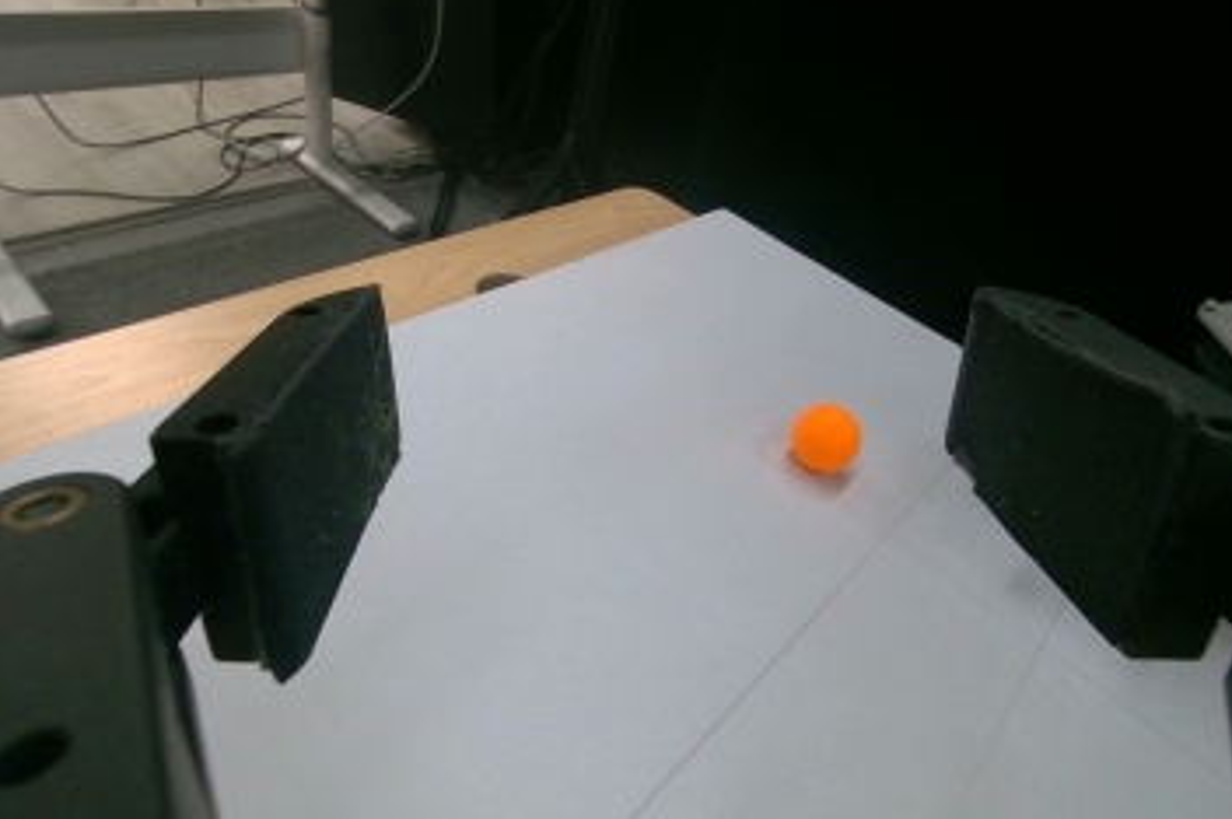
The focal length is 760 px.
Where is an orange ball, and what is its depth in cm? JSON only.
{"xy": [824, 432], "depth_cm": 43.3}
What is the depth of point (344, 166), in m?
2.072
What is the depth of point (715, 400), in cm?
48.7
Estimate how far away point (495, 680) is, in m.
0.308
